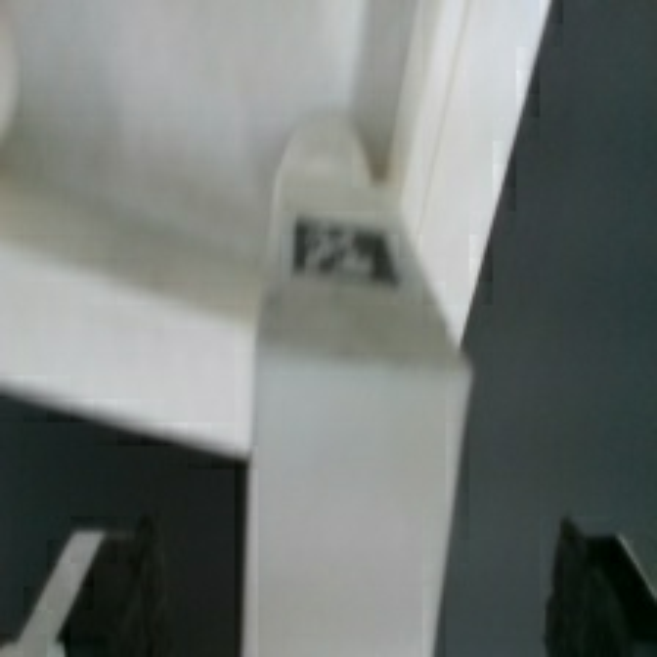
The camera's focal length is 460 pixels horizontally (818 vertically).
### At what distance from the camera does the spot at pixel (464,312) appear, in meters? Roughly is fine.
Approx. 0.14 m

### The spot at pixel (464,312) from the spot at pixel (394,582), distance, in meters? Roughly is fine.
Approx. 0.08 m

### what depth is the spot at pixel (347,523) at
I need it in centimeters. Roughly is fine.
Approx. 8 cm

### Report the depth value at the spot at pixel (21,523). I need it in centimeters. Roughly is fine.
Approx. 19 cm

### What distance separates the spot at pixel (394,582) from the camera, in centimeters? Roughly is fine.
Approx. 8 cm

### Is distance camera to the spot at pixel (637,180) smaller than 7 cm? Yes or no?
No

